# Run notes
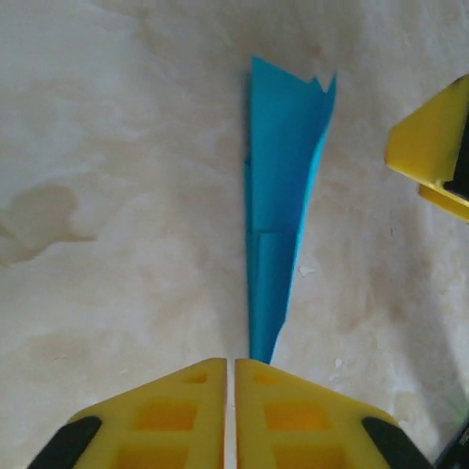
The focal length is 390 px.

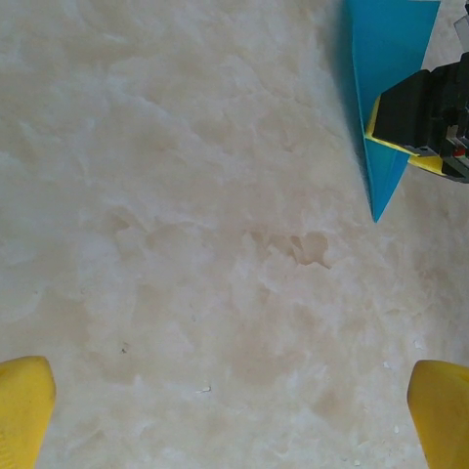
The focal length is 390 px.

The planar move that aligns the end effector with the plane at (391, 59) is 14.2 cm right and 6.6 cm up.
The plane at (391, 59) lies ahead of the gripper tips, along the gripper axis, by 30.6 cm.
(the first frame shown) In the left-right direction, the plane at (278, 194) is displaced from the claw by 2.9 cm right.
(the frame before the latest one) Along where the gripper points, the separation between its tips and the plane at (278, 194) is 15.0 cm.
